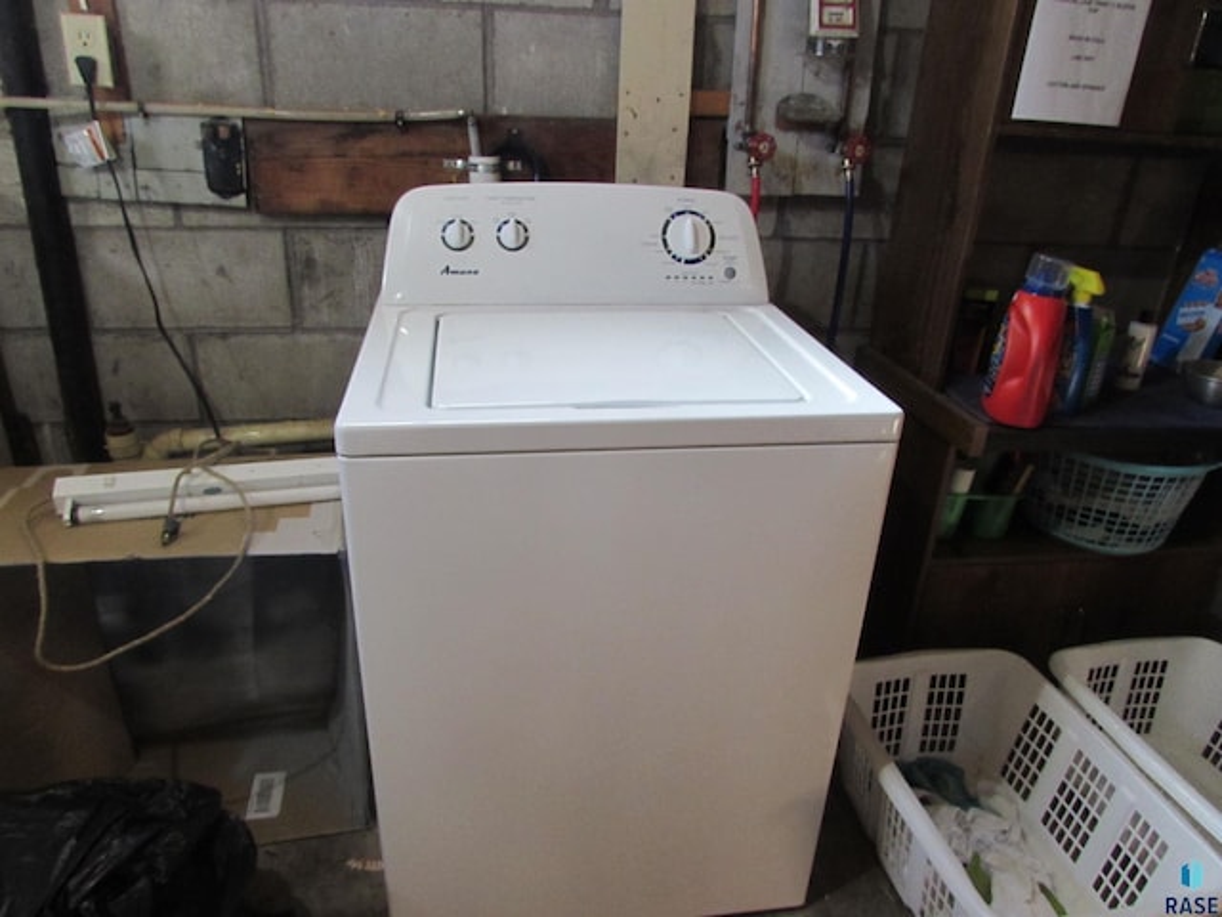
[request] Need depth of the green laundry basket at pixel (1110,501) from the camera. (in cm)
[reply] 174.3 cm
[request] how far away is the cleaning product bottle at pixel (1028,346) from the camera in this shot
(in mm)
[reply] 1501 mm
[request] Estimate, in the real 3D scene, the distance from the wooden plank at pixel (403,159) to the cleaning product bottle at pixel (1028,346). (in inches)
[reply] 42.0 in
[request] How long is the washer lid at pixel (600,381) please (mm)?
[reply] 673 mm
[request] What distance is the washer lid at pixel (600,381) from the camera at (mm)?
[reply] 1243 mm
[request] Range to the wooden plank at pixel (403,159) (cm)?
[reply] 174.1 cm
